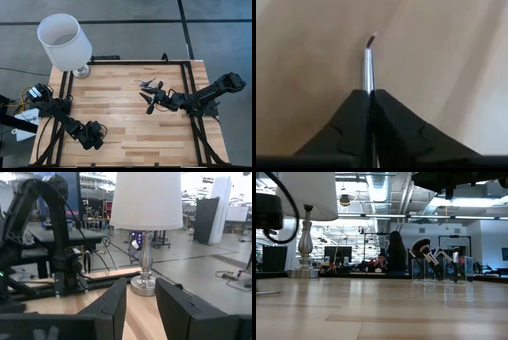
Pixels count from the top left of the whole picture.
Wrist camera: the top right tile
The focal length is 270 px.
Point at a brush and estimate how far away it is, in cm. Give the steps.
Pixel: (368, 66)
Endpoints: (368, 93), (370, 37)
Apparent size = √((370 − 368)² + (93 − 37)²) = 56 px
True size ≈ 2.1 cm
Distance = focal length × true size ÷ apparent size = 270 × 2.1 ÷ 56 = 10.1 cm
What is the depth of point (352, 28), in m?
0.10
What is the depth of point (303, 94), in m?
0.10
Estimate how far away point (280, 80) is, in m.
0.09
